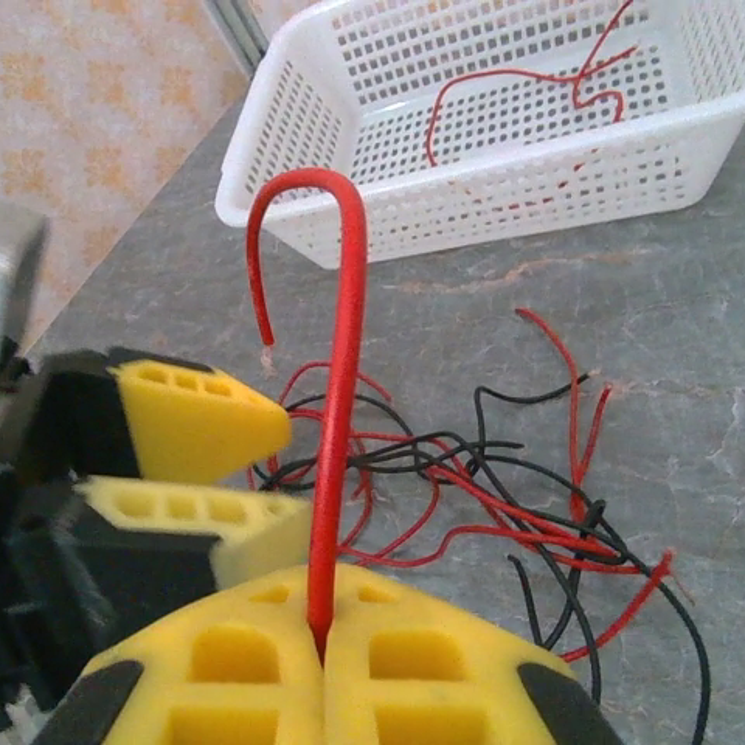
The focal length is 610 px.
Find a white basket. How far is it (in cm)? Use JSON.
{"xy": [348, 78], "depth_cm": 56.3}
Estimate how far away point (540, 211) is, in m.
0.391
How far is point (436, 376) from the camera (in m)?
0.404
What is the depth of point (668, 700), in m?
0.264
